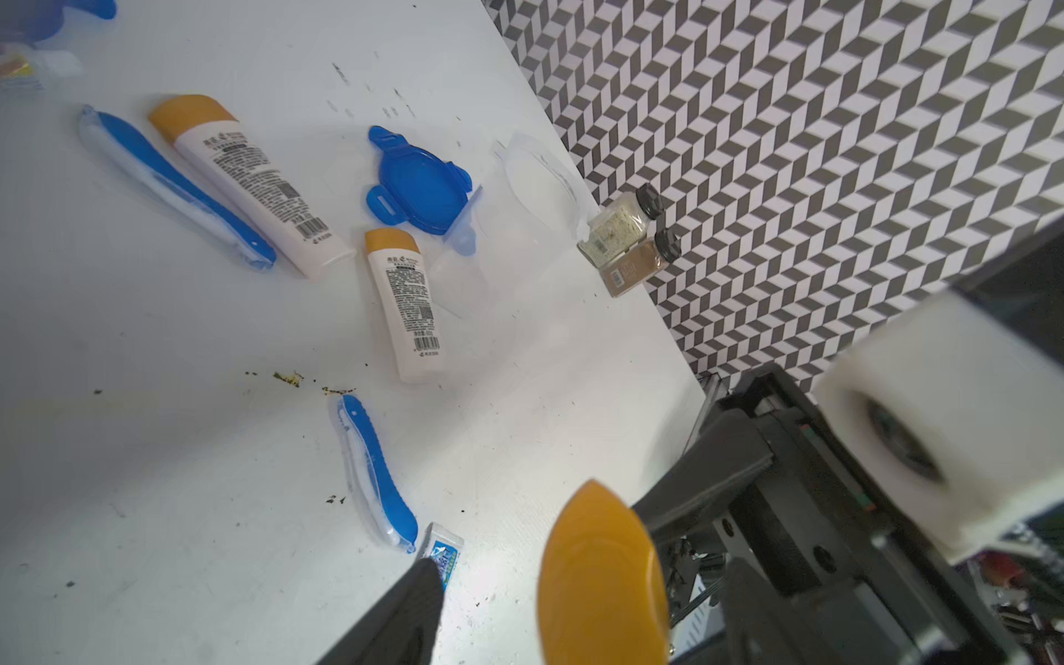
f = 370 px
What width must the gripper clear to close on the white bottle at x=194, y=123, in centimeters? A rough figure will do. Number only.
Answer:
4
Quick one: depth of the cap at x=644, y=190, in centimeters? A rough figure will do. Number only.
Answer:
47
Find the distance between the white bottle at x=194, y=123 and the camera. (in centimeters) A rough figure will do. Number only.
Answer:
24
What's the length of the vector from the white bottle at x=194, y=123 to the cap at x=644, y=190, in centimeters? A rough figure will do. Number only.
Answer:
42
